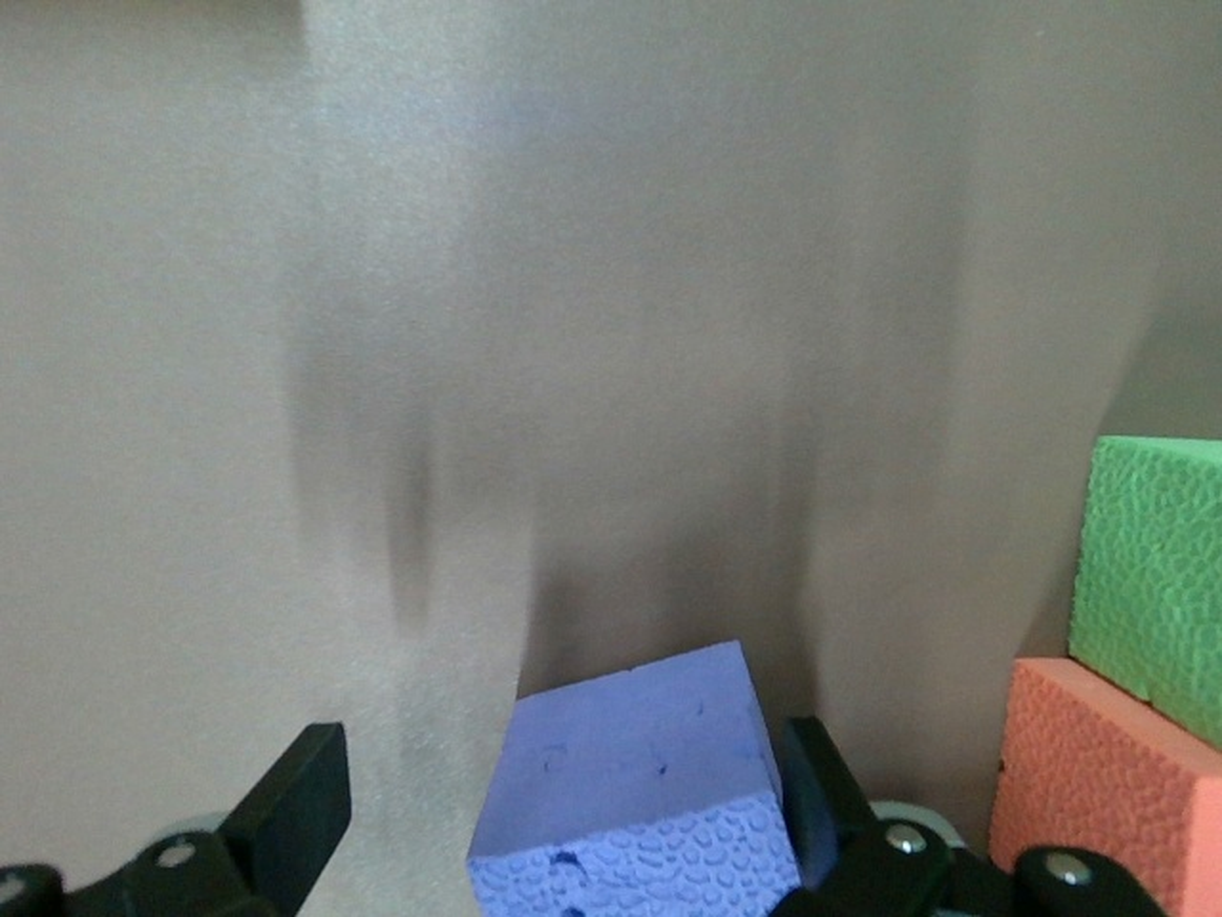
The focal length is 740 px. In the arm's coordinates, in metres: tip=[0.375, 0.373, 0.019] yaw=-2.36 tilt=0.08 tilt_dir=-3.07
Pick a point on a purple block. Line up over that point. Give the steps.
Purple block: pixel (634, 801)
Going straight down, the gripper lands at: (566, 730)
Offset right in the image: about 0.013 m
Offset up in the image: about 0.001 m
Image right, in the arm's axes = (cos(yaw), sin(yaw)) = (cos(-2.36), sin(-2.36)) = (-0.710, -0.704)
Image up, in the arm's axes = (-sin(yaw), cos(yaw)) = (0.704, -0.710)
Move = offset right * image right + offset up * image up = 0.013 * (-0.710, -0.704) + 0.001 * (0.704, -0.710) = (-0.009, -0.010) m
New position = tip + move = (0.375, 0.373) + (-0.009, -0.010) = (0.366, 0.363) m
Length of the move = sqrt((-0.009)^2 + (-0.010)^2) = 0.013 m
Lined up before moving (within 0.02 m)? 0.013 < 0.02, so yes
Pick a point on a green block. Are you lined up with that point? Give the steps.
Green block: pixel (1148, 593)
Going straight down, the gripper lands at: (566, 730)
Offset right in the image: about 0.136 m
Offset up in the image: about 0.025 m
Image right, in the arm's axes = (cos(yaw), sin(yaw)) = (cos(-2.36), sin(-2.36)) = (-0.710, -0.704)
Image up, in the arm's axes = (-sin(yaw), cos(yaw)) = (0.704, -0.710)
Move = offset right * image right + offset up * image up = 0.136 * (-0.710, -0.704) + 0.025 * (0.704, -0.710) = (-0.079, -0.113) m
New position = tip + move = (0.375, 0.373) + (-0.079, -0.113) = (0.296, 0.260) m
Length of the move = sqrt((-0.079)^2 + (-0.113)^2) = 0.138 m
Lined up (within 0.02 m)? 0.138 >= 0.02, so no
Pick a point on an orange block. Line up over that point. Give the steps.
Orange block: pixel (1100, 774)
Going straight down, the gripper lands at: (566, 730)
Offset right in the image: about 0.121 m
Offset up in the image: about -0.013 m
Image right, in the arm's axes = (cos(yaw), sin(yaw)) = (cos(-2.36), sin(-2.36)) = (-0.710, -0.704)
Image up, in the arm's axes = (-sin(yaw), cos(yaw)) = (0.704, -0.710)
Move = offset right * image right + offset up * image up = 0.121 * (-0.710, -0.704) + (-0.013) * (0.704, -0.710) = (-0.095, -0.076) m
New position = tip + move = (0.375, 0.373) + (-0.095, -0.076) = (0.280, 0.297) m
Length of the move = sqrt((-0.095)^2 + (-0.076)^2) = 0.122 m
Lined up before moving (within 0.02 m)? 0.122 >= 0.02, so no
